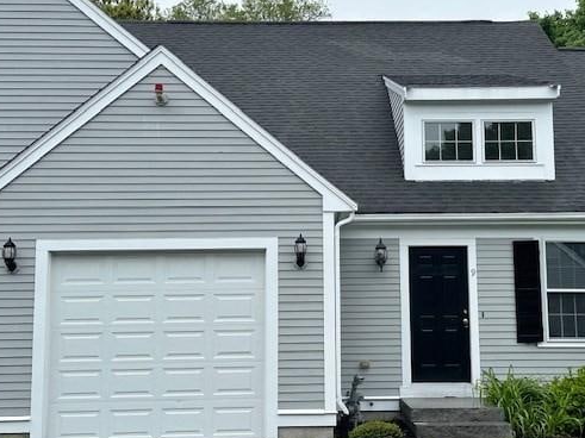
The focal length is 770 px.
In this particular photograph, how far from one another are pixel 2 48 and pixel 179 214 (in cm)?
393

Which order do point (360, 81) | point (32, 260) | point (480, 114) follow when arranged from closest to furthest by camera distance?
1. point (32, 260)
2. point (480, 114)
3. point (360, 81)

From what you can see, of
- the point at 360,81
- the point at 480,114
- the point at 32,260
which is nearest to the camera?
the point at 32,260

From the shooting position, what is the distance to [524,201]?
1091 centimetres

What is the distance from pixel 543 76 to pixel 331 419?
7.88 m

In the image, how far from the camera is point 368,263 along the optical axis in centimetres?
1086

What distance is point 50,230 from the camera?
373 inches

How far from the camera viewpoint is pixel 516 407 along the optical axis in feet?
32.1

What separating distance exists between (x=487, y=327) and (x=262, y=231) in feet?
11.9

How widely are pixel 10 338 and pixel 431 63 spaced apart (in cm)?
886

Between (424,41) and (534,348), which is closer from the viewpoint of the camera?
(534,348)

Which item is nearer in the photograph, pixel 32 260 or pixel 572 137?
pixel 32 260

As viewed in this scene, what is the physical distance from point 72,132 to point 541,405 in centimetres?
682

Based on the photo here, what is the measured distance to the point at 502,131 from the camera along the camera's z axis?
460 inches

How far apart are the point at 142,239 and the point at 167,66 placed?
7.06 ft

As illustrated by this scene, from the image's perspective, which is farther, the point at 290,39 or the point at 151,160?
the point at 290,39

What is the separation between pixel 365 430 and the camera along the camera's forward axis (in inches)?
348

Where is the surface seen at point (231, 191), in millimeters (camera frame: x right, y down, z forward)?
(-752, -348, 9587)

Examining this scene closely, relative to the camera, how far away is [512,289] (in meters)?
10.8

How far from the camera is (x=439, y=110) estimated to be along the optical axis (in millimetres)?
11674

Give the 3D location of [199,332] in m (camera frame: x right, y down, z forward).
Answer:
(-1.14, 1.40, 9.55)

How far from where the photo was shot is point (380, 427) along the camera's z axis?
8861 mm

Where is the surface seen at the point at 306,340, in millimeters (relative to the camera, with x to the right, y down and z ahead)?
(176, 1488, 9409)
